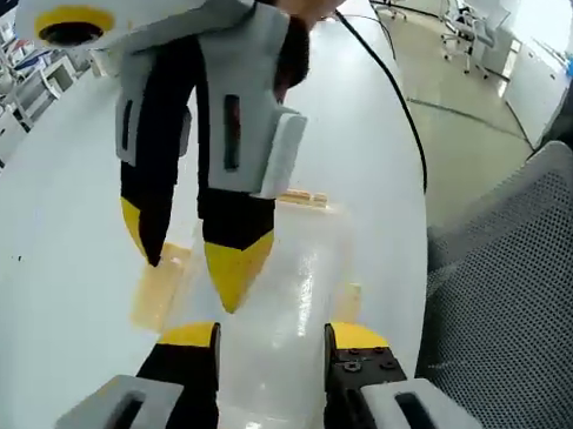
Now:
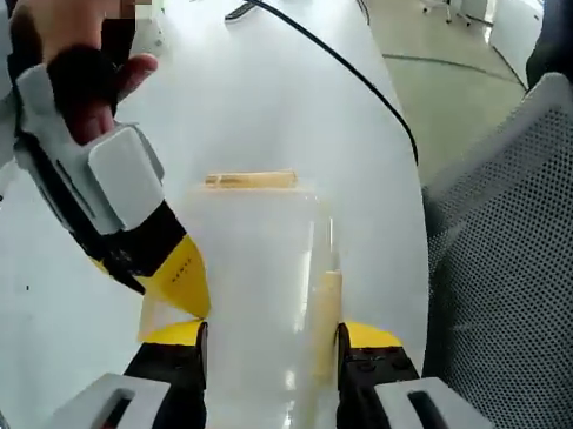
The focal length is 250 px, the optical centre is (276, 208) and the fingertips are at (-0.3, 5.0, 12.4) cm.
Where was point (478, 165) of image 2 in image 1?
[480, 212]
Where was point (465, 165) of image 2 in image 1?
[470, 210]
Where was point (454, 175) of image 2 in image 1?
[459, 218]
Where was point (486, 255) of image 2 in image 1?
[478, 290]
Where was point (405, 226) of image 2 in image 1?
[410, 257]
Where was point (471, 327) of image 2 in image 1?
[460, 355]
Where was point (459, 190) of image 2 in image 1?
[460, 232]
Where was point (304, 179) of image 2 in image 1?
[333, 203]
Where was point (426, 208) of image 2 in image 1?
[429, 244]
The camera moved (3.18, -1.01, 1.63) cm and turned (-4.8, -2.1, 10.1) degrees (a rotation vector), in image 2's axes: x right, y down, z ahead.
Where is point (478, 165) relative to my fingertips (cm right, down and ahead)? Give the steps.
In image 1: (480, 212)
Lens distortion: too large to triangulate
Depth ≈ 14.5 cm
Right of the camera ≈ 15.7 cm
Down from the camera ≈ -3.4 cm
From the fingertips = (right, down, depth) - fingertips = (15.7, -3.4, 14.5) - (-0.3, 5.0, 12.4) = (16.0, -8.4, 2.1) cm
Between the fingers? no
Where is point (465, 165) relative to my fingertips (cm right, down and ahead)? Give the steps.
In image 1: (470, 210)
Lens distortion: too large to triangulate
Depth ≈ 15.8 cm
Right of the camera ≈ 15.3 cm
Down from the camera ≈ -3.5 cm
From the fingertips = (right, down, depth) - fingertips = (15.3, -3.5, 15.8) - (-0.3, 5.0, 12.4) = (15.6, -8.5, 3.4) cm
Between the fingers? no
